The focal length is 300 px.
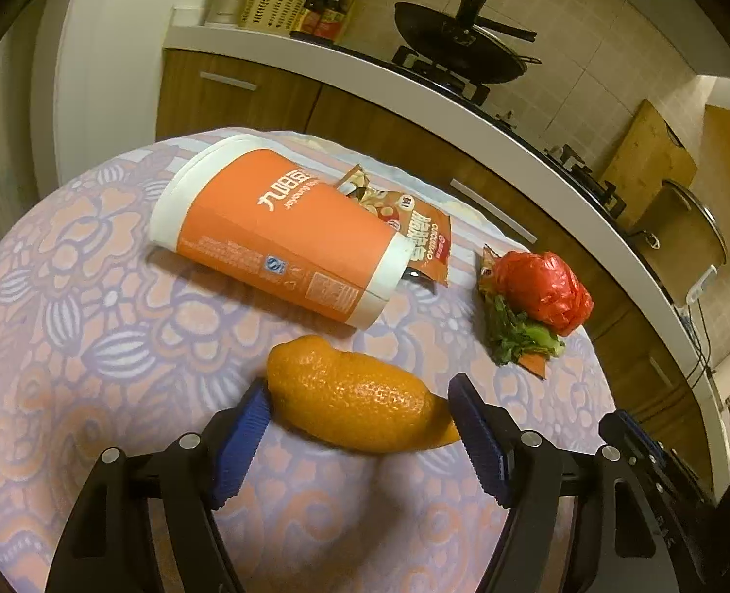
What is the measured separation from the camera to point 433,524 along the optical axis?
0.352ft

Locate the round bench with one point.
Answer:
(71, 284)

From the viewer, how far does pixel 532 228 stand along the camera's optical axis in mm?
362

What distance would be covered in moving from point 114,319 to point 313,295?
10.0 centimetres

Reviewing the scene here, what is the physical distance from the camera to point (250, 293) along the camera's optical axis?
0.483 feet

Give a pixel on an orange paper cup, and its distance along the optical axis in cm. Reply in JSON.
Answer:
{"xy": [280, 236], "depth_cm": 12.1}

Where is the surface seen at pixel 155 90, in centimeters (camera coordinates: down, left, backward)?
(-44.6, 44.3, -39.9)

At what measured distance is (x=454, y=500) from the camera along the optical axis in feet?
0.390

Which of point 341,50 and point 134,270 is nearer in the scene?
point 134,270

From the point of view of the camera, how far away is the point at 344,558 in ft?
0.280

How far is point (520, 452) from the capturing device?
69 millimetres

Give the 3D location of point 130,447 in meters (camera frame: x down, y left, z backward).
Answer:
(0.058, 0.091, -0.078)

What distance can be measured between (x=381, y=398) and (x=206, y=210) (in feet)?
0.355

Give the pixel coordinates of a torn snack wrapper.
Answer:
[421, 236]

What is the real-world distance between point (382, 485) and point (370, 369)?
0.183 ft

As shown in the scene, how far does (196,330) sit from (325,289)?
6.4cm

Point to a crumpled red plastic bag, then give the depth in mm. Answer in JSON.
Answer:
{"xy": [542, 284], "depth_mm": 175}

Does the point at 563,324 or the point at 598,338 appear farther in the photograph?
the point at 598,338

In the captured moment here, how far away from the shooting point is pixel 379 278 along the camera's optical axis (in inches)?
4.94

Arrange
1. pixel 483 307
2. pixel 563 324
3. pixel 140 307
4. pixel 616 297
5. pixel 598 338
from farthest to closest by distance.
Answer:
pixel 598 338 > pixel 616 297 > pixel 483 307 > pixel 563 324 > pixel 140 307

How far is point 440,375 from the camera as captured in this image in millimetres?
166
